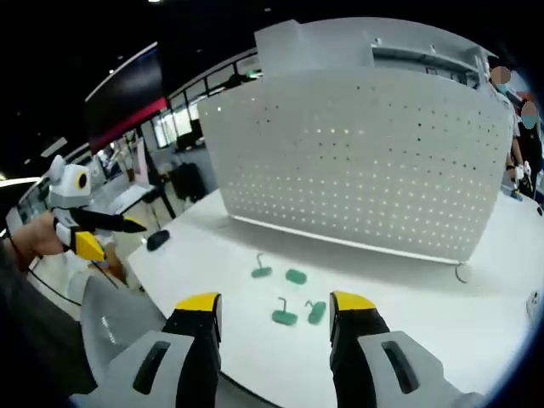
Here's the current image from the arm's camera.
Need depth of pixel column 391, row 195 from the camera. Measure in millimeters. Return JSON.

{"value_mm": 284}

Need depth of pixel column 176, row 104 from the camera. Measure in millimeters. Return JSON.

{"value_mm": 4283}

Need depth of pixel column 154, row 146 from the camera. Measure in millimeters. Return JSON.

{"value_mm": 4432}

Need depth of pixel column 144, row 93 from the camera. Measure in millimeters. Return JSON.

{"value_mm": 467}

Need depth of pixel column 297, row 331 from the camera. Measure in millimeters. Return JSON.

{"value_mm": 248}

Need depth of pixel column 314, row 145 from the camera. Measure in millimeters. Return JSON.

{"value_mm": 316}

